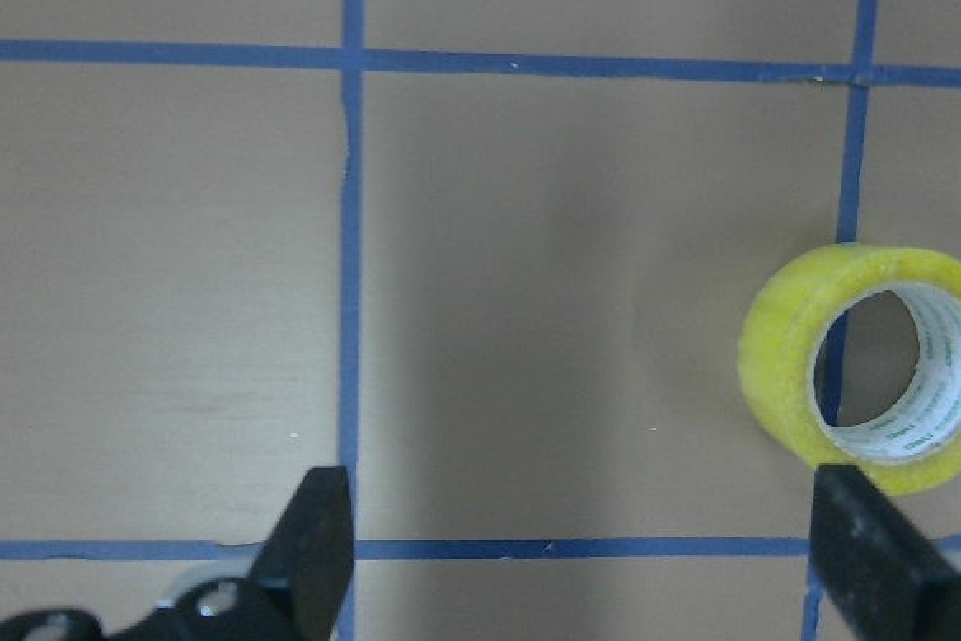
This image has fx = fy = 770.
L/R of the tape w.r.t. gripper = Right
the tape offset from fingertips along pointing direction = 7.6in
